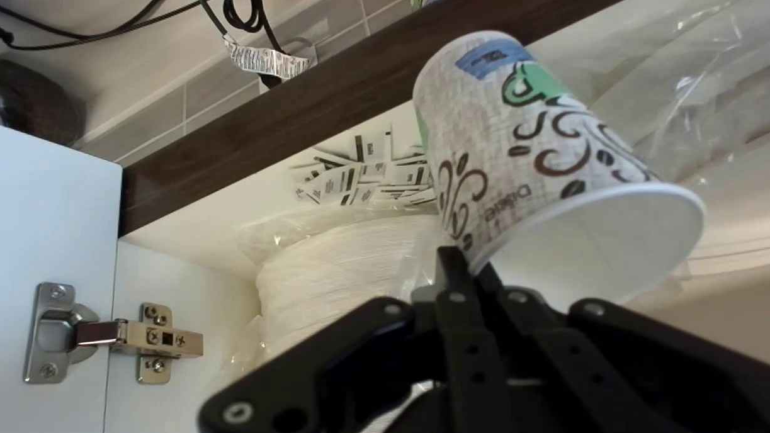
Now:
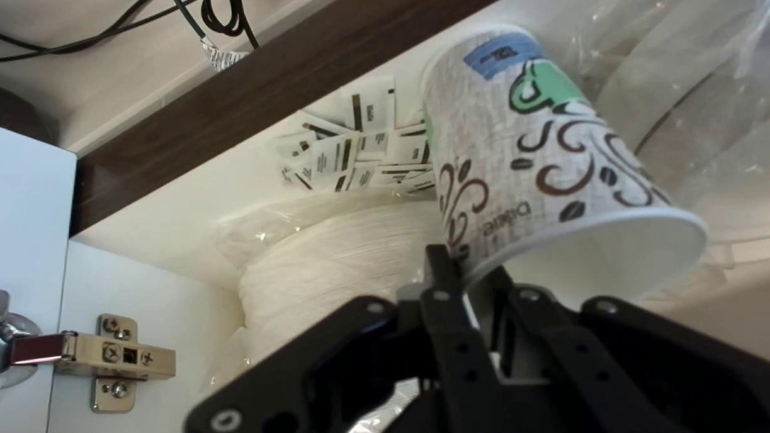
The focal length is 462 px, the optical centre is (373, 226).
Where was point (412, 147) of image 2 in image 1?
[406, 173]
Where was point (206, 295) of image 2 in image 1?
[227, 285]
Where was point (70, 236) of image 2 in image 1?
[119, 237]
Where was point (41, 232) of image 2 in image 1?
[96, 235]
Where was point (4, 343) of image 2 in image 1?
[70, 327]
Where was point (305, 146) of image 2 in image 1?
[315, 174]
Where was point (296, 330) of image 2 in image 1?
[305, 322]
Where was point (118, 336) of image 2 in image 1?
[157, 321]
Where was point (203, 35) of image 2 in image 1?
[224, 32]
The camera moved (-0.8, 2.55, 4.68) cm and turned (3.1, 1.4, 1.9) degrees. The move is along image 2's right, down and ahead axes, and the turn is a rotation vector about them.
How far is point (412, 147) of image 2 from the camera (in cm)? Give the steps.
Match in image 1: (406, 173)
Lens distortion: small
Without the rotation = (406, 173) rotated by (-3.1, -1.4, -1.9) degrees = (393, 197)
Shift in y = 197 - 147 = 50 px
Pixels from centre = 197 - 226 = -29 px
Depth = (focal length * move down - pixels from centre * move ahead) / shift = (462 * 2.55 - (-29) * 4.68) / 50 = (1178.1 - (-135.72)) / 50 = 1313.82 / 50 = 26.3 cm
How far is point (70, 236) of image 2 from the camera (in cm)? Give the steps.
Match in image 1: (119, 237)
Lens distortion: small
Without the rotation = (119, 237) rotated by (-3.1, -1.4, -1.9) degrees = (104, 271)
Shift in y = 271 - 236 = 35 px
Pixels from centre = 271 - 226 = 45 px
Depth = (focal length * move down - pixels from centre * move ahead) / shift = (462 * 2.55 - 45 * 4.68) / 35 = (1178.1 - 210.6) / 35 = 967.5 / 35 = 27.6 cm
